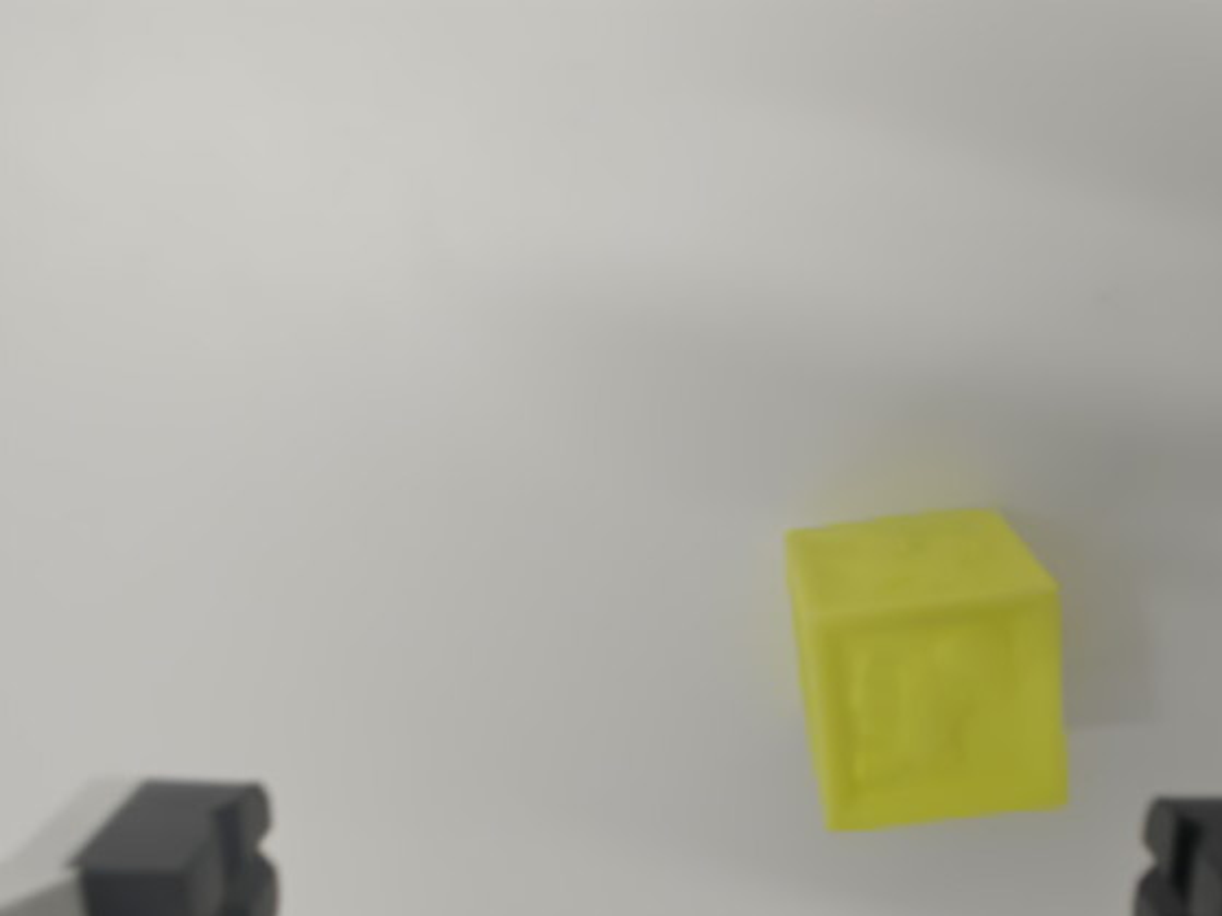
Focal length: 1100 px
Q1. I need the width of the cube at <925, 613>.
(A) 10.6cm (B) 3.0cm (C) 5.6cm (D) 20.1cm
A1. C

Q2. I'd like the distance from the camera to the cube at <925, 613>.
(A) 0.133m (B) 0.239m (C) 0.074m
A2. B

